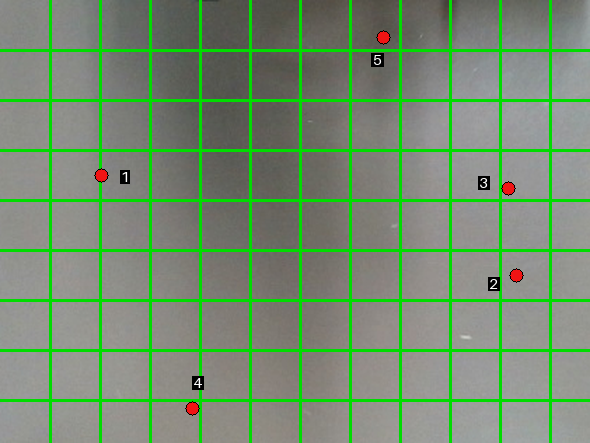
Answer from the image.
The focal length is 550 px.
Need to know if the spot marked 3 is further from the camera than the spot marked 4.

No

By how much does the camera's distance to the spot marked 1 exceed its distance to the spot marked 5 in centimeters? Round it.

About 8 centimeters

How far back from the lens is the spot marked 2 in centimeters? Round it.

About 40 centimeters

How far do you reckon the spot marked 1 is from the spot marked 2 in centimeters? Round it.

About 35 centimeters

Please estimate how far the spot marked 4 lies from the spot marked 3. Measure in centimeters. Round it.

About 32 centimeters

